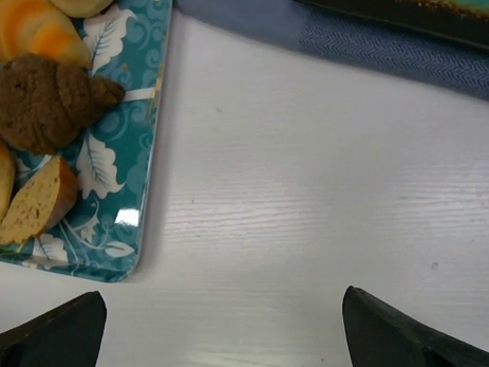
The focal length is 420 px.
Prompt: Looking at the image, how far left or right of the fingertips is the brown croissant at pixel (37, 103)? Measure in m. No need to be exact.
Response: left by 0.13 metres

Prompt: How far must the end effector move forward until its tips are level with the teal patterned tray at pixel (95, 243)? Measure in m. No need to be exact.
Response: 0.13 metres

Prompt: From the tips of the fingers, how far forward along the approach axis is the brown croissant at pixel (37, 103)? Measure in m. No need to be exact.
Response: 0.18 metres

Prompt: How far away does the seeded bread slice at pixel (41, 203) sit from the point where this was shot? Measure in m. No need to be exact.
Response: 0.30 metres

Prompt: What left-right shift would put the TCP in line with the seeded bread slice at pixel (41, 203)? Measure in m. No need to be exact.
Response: left by 0.13 metres

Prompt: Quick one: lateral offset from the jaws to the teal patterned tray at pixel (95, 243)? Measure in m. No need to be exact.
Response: left by 0.11 metres

